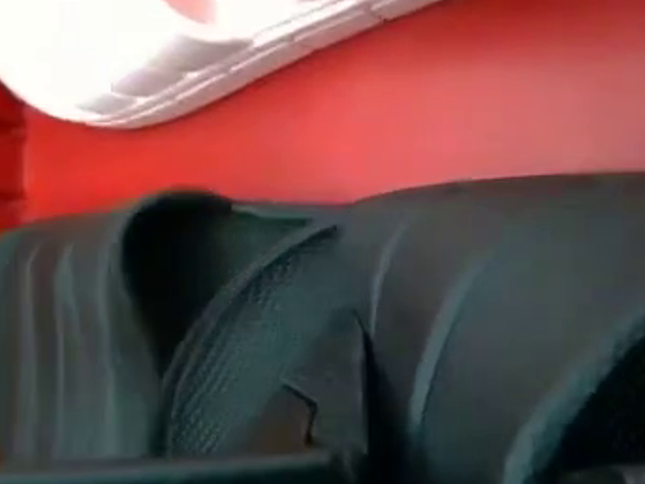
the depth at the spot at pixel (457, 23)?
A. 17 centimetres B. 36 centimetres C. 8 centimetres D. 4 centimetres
A. 17 centimetres
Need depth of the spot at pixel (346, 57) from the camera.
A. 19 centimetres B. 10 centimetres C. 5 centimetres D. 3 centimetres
A. 19 centimetres
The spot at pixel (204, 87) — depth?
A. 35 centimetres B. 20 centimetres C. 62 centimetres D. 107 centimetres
B. 20 centimetres
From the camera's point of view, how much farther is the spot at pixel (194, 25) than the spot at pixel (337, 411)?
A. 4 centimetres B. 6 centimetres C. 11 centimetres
C. 11 centimetres
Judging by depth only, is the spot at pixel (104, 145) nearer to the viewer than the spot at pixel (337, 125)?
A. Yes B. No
B. No
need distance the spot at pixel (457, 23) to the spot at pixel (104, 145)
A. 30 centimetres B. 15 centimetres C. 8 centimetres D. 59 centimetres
B. 15 centimetres
